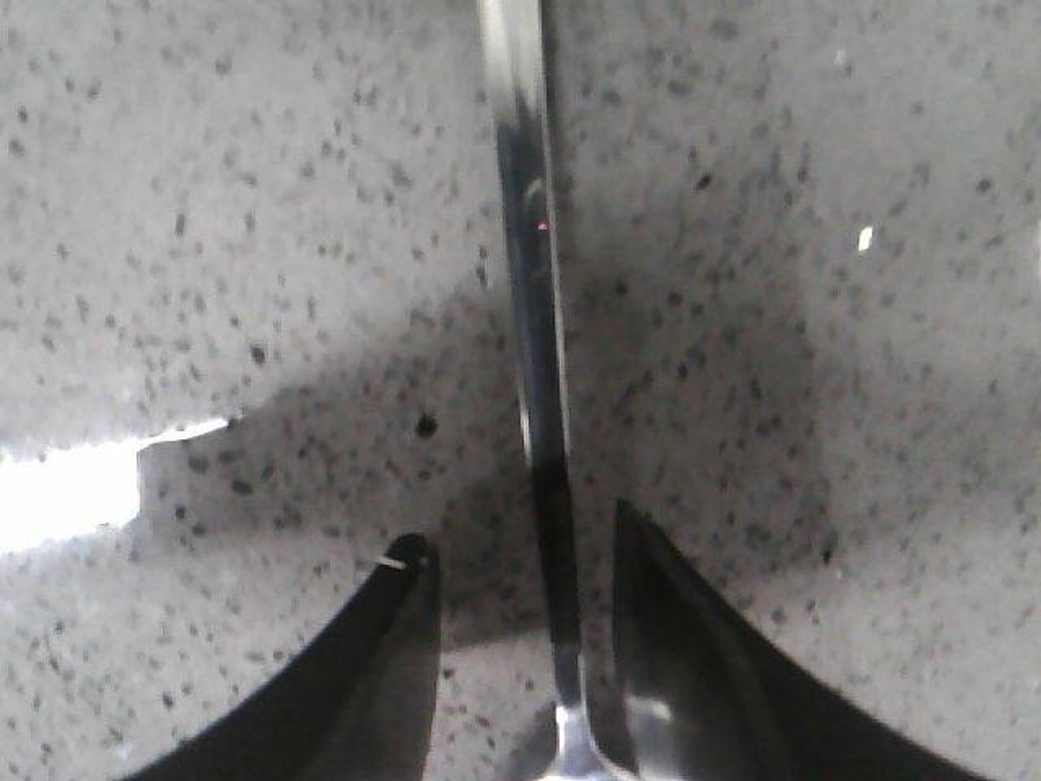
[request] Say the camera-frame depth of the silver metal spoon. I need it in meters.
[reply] About 0.113 m
